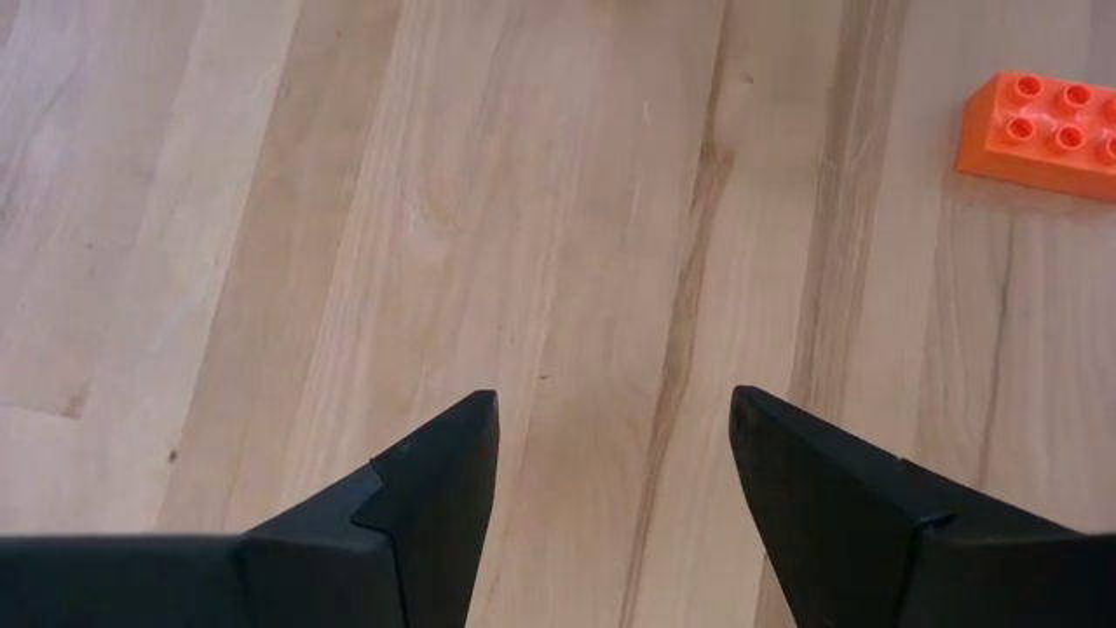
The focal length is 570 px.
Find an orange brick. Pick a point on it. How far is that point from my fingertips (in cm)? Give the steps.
Where the fingertips would meet: pixel (614, 419), depth ≈ 11.0 cm
Orange brick: pixel (1040, 119), depth ≈ 19.7 cm
Ahead = object depth - fingertip depth = 19.7 - 11.0 = 8.7 cm
Right of the fingertips ≈ 15.9 cm
Down from the fingertips ≈ -9.0 cm
Distance = sqrt(ahead^2 + right^2 + down^2) = sqrt(8.7^2 + 15.9^2 + (-9.0)^2) = 20.2 cm
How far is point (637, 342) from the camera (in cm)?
21.7
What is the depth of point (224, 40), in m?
0.253
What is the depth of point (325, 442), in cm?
22.2
